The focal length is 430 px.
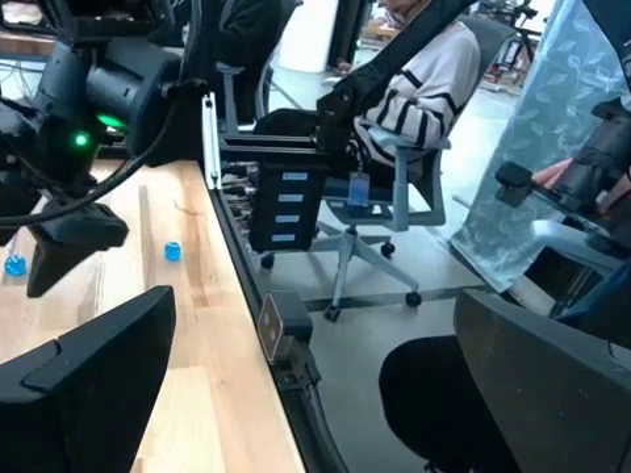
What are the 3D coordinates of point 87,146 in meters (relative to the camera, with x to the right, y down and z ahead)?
(-0.177, -0.070, 0.315)

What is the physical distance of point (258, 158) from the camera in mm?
775

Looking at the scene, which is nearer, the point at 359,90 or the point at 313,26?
the point at 359,90

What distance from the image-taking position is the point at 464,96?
1385mm

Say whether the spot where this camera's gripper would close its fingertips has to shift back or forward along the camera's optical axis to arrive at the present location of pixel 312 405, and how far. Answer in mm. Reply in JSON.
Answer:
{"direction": "forward", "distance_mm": 202}

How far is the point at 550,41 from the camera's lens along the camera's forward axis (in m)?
2.331

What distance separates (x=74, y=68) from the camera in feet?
0.940

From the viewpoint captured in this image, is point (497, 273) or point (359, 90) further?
point (497, 273)

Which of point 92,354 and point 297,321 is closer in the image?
point 92,354

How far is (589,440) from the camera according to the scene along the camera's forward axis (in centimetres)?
7.1

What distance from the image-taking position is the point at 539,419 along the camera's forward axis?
81mm

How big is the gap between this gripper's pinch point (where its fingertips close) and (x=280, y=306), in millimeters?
235

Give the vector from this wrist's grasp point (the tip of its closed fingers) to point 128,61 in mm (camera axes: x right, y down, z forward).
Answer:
(-126, -138, 165)

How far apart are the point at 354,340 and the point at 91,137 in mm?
1582

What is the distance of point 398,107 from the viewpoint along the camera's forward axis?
1386 mm

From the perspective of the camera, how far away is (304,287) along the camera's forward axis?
203.9 cm

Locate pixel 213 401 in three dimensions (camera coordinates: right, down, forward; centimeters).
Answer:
(-7.7, 12.4, 31.4)

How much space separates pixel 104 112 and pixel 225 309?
8.17 inches

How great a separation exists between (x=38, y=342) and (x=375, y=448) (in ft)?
4.094

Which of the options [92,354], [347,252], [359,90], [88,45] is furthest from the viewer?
[347,252]

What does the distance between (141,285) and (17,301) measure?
10.8cm

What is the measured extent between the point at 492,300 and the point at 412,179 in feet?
5.292

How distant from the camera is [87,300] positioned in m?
0.377

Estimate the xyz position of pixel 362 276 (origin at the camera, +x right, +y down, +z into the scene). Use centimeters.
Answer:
(23.3, 20.6, 221.4)

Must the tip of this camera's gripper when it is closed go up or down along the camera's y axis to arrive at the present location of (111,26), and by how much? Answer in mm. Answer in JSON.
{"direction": "up", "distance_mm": 163}

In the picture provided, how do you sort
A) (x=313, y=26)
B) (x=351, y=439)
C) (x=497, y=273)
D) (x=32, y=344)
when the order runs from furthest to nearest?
(x=313, y=26), (x=497, y=273), (x=351, y=439), (x=32, y=344)

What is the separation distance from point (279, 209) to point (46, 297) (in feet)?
1.613
